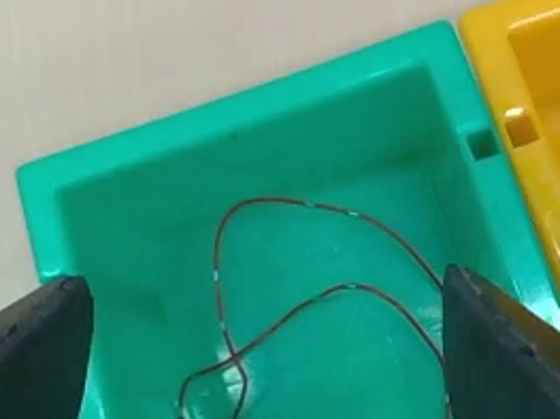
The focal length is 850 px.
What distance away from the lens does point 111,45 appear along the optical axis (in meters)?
0.311

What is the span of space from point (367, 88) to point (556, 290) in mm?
67

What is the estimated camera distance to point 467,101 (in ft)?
0.678

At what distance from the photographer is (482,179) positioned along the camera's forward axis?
0.202m

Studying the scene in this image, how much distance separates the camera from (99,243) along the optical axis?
229 millimetres

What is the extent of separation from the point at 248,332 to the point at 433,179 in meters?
0.078

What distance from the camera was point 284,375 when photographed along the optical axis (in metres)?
0.273

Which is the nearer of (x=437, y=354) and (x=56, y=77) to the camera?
(x=437, y=354)

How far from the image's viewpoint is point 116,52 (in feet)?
1.018

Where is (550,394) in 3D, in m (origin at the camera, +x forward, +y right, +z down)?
(0.089, 0.029, 0.020)

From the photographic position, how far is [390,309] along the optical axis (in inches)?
10.72

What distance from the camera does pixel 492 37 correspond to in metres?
0.207

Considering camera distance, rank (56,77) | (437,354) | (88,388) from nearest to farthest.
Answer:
(88,388)
(437,354)
(56,77)

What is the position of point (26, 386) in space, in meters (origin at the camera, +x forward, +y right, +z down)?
(0.114, -0.034, 0.024)

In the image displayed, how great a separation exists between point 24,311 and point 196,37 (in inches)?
7.88

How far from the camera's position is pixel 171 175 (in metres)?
0.227

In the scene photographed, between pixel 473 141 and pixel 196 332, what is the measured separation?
115mm

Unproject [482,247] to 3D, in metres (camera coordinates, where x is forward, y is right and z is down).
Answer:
(0.218, 0.052, 0.010)

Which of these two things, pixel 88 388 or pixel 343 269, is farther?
pixel 343 269

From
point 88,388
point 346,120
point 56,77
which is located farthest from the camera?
point 56,77

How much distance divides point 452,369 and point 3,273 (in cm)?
20.1
